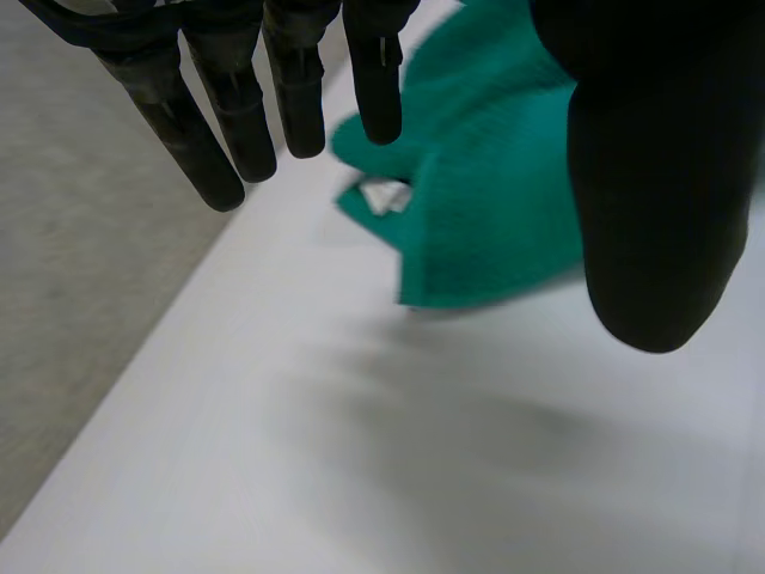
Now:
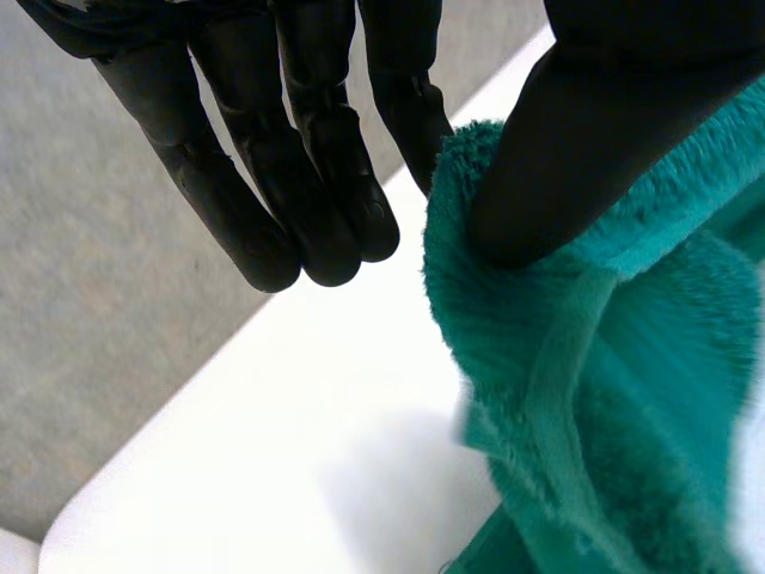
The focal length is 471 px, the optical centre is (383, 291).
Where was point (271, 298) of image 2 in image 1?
[163, 316]
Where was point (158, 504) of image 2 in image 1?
out of view
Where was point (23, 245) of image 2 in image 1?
out of view
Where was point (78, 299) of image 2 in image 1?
out of view
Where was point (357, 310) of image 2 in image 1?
[262, 295]
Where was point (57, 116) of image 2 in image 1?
out of view
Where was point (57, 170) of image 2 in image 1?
out of view
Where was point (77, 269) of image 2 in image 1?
out of view
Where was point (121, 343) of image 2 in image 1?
out of view
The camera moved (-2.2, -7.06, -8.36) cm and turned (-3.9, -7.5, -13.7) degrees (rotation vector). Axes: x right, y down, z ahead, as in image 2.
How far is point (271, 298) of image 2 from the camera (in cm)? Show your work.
Match in image 1: (163, 316)
Lens distortion: small
With the camera's turn undone = (163, 316) rotated by (3.9, 7.5, 13.7) degrees = (237, 241)
Shift in y = 241 - 298 = -57 px
Pixels from centre = 241 - 291 = -50 px
Depth = (focal length * move down - pixels from centre * move ahead) / shift = (471 * (-7.06) - (-50) * (-8.36)) / (-57) = (-3325.26 - 418) / (-57) = -3743.26 / (-57) = 65.7 cm
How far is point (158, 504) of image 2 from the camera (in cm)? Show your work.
Match in image 1: out of view, so can't triangulate
Depth by eye ≈ 48.3 cm
